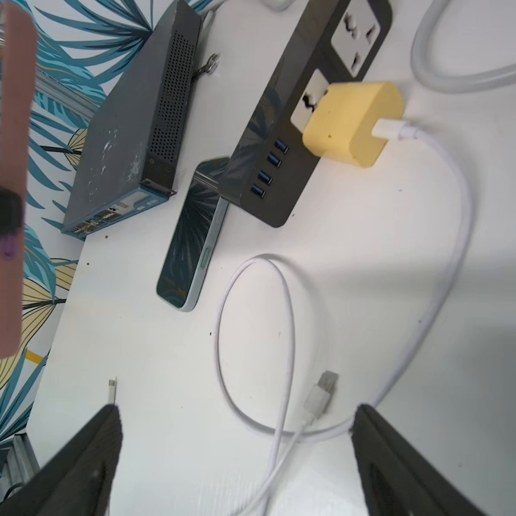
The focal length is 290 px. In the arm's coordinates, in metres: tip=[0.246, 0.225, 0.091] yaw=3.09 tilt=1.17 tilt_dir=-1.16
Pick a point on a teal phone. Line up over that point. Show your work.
Teal phone: pixel (191, 250)
Going straight down, the gripper lands at: (352, 423)
Gap right in the image ≈ -0.132 m
Gap up in the image ≈ 0.140 m
Image right, in the arm's axes = (cos(yaw), sin(yaw)) = (cos(3.09), sin(3.09)) = (-0.999, 0.052)
Image up, in the arm's axes = (-sin(yaw), cos(yaw)) = (-0.052, -0.999)
Move = gap right × image right + gap up × image up = -0.132 × (-0.999, 0.052) + 0.140 × (-0.052, -0.999) = (0.125, -0.147) m
New position = tip + move = (0.246, 0.225) + (0.125, -0.147) = (0.371, 0.078) m
Distance to move = √(0.125² + (-0.147)²) = 0.193 m
Already lined up (within 0.02 m)? 0.193 ≥ 0.02, so no
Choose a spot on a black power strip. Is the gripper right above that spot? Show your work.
Black power strip: pixel (281, 148)
Going straight down, the gripper lands at: (352, 423)
Gap right in the image ≈ 0.000 m
Gap up in the image ≈ 0.148 m
Image right, in the arm's axes = (cos(yaw), sin(yaw)) = (cos(3.09), sin(3.09)) = (-0.999, 0.052)
Image up, in the arm's axes = (-sin(yaw), cos(yaw)) = (-0.052, -0.999)
Move = gap right × image right + gap up × image up = 0.000 × (-0.999, 0.052) + 0.148 × (-0.052, -0.999) = (-0.008, -0.148) m
New position = tip + move = (0.246, 0.225) + (-0.008, -0.148) = (0.238, 0.077) m
Distance to move = √((-0.008)² + (-0.148)²) = 0.148 m
Lined up (within 0.02 m)? 0.148 ≥ 0.02, so no
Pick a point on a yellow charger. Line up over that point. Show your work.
Yellow charger: pixel (351, 124)
Going straight down, the gripper lands at: (352, 423)
Gap right in the image ≈ 0.043 m
Gap up in the image ≈ 0.137 m
Image right, in the arm's axes = (cos(yaw), sin(yaw)) = (cos(3.09), sin(3.09)) = (-0.999, 0.052)
Image up, in the arm's axes = (-sin(yaw), cos(yaw)) = (-0.052, -0.999)
Move = gap right × image right + gap up × image up = 0.043 × (-0.999, 0.052) + 0.137 × (-0.052, -0.999) = (-0.050, -0.135) m
New position = tip + move = (0.246, 0.225) + (-0.050, -0.135) = (0.196, 0.090) m
Distance to move = √((-0.050)² + (-0.135)²) = 0.144 m
Already lined up (within 0.02 m)? 0.144 ≥ 0.02, so no
